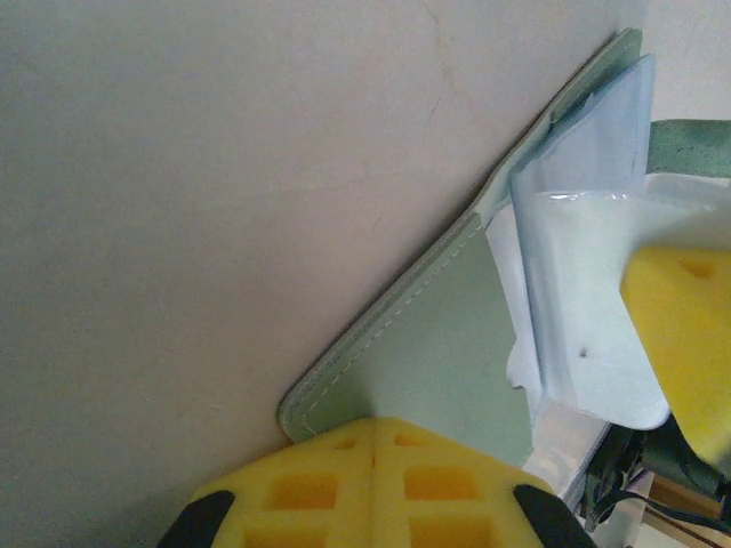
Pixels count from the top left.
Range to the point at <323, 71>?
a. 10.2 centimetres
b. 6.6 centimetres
b
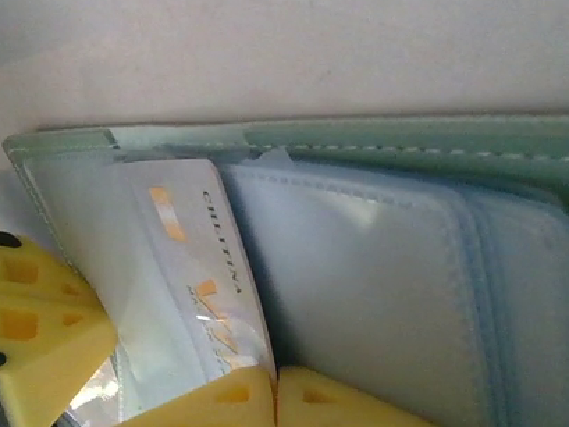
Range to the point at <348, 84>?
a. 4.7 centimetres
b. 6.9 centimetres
b
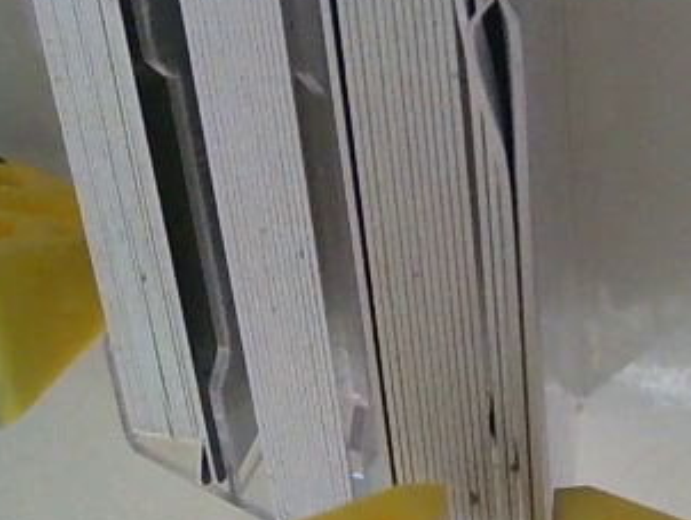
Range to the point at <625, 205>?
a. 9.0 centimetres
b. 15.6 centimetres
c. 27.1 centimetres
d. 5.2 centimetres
b
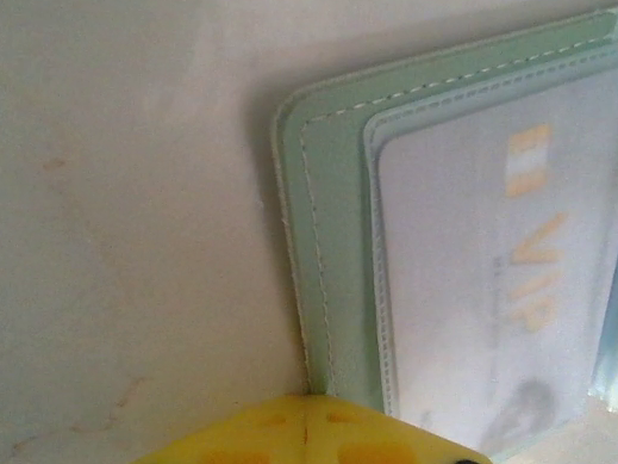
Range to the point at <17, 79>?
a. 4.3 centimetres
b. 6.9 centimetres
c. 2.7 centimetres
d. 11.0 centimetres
a
